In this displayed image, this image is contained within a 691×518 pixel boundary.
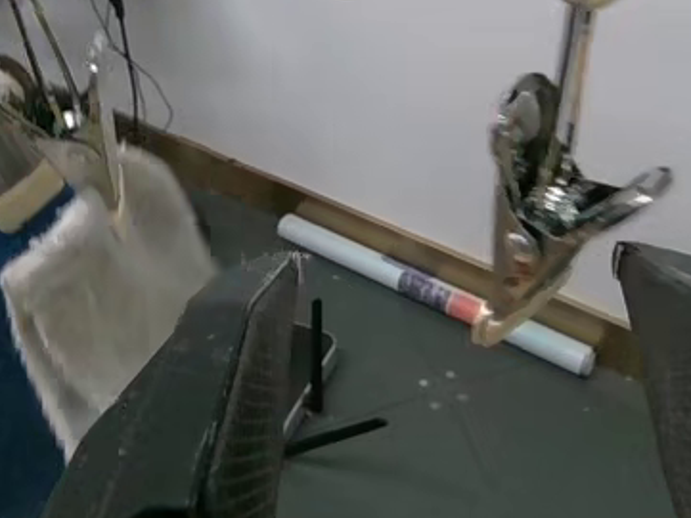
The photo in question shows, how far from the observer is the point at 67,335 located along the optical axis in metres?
0.191

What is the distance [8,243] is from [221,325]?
0.418ft

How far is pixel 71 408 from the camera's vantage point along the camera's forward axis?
0.196 meters

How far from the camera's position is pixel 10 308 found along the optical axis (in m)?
0.183

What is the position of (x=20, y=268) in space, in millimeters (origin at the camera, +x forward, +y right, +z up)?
(180, -76, -2)

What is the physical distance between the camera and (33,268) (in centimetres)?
18.1

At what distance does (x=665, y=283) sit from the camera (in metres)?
0.087

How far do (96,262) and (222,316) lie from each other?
0.123m

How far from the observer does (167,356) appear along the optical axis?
0.077 meters

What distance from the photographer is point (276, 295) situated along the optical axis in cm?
9.0

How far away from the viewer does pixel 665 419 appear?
90 millimetres

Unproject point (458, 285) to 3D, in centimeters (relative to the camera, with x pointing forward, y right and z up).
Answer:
(133.2, 20.2, -4.6)

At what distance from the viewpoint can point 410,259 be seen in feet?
4.479

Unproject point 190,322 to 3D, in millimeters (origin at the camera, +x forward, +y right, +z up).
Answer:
(82, -16, -7)
